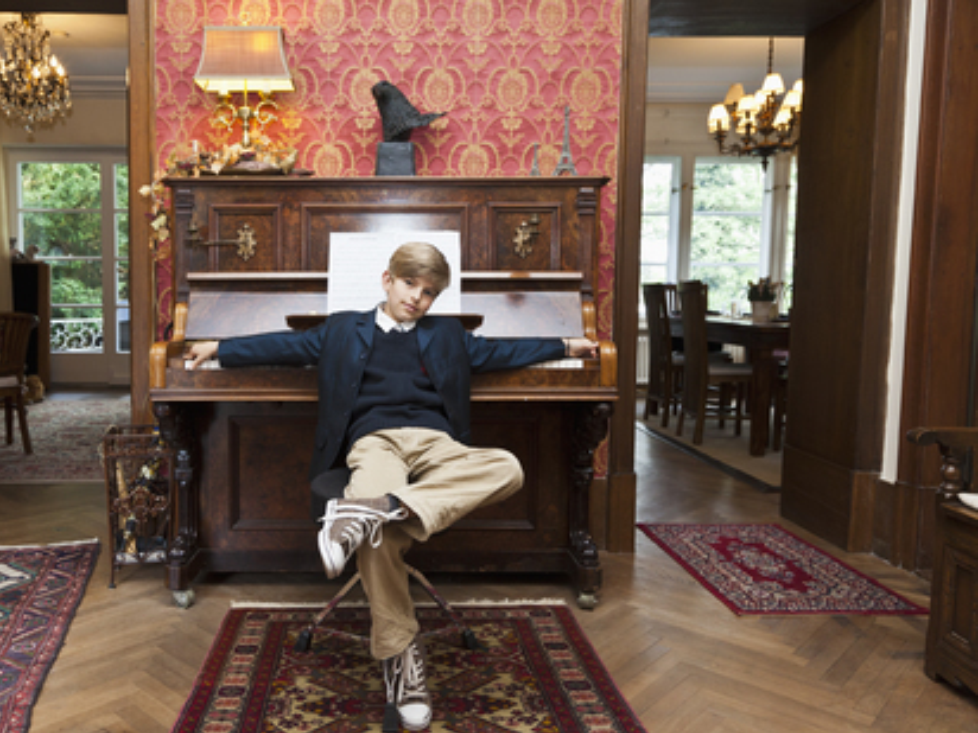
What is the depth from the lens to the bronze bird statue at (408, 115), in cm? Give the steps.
Edge pixels: (379, 112), (446, 113)
Actual size across the line of sight ~ 24.0 cm
Size in pixels = sqrt((446 - 379)**2 + (113 - 112)**2) = 67 px
Focal length ~ 820 px
Depth = focal length * actual size / size in pixels = 820 * 24.0 / 67 = 293.7 cm
